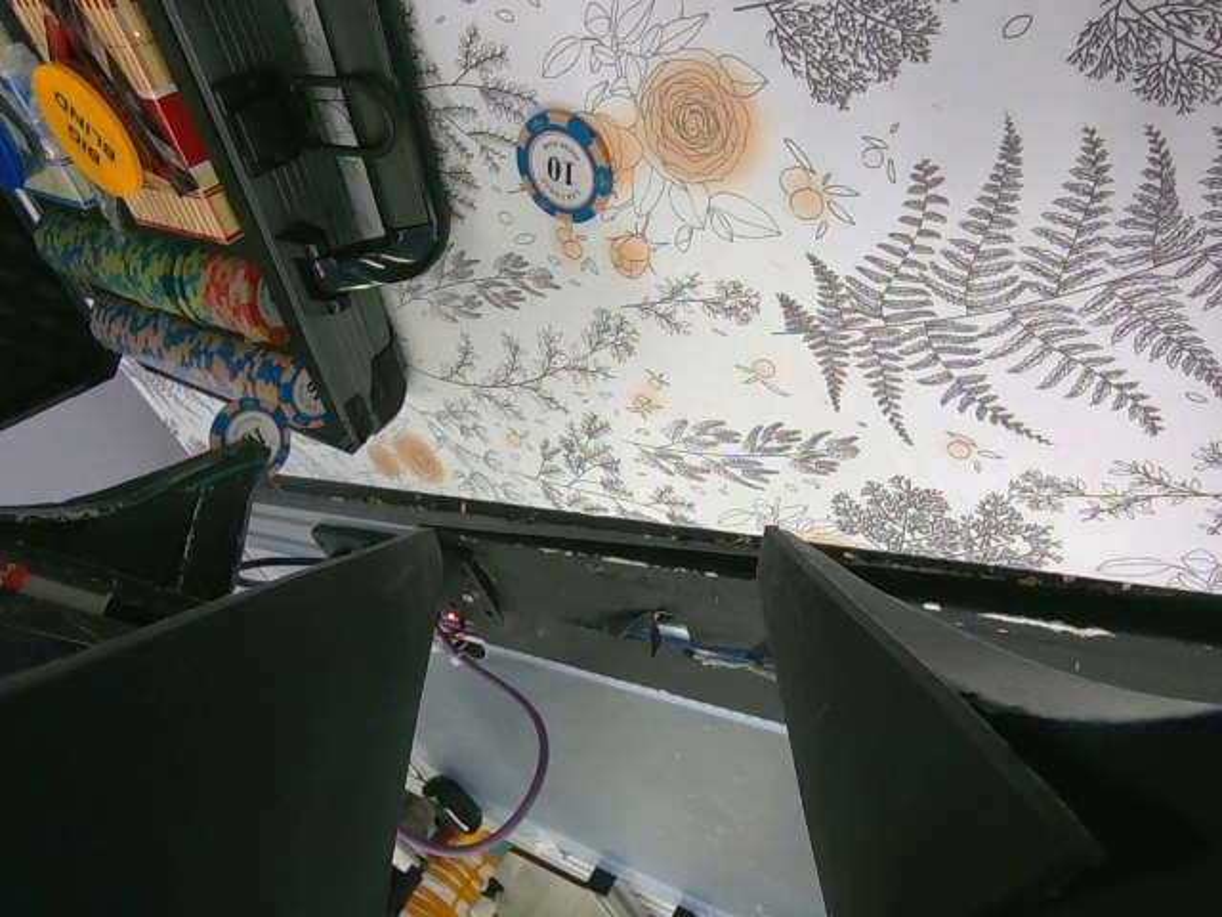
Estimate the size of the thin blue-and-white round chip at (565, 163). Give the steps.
True size ≈ 3.9 cm
Edges: (565, 111), (565, 220)
Apparent size = 220 - 111 = 109 px
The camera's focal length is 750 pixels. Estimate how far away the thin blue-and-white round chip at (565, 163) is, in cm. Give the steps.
Distance = focal length * true size / apparent size = 750 * 3.9 / 109 = 26.8 cm
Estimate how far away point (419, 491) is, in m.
0.494
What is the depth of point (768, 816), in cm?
51.2
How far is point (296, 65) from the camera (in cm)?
29.6
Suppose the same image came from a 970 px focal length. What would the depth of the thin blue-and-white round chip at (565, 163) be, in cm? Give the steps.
Distance = focal length * true size / apparent size = 970 * 3.9 / 109 = 34.7 cm
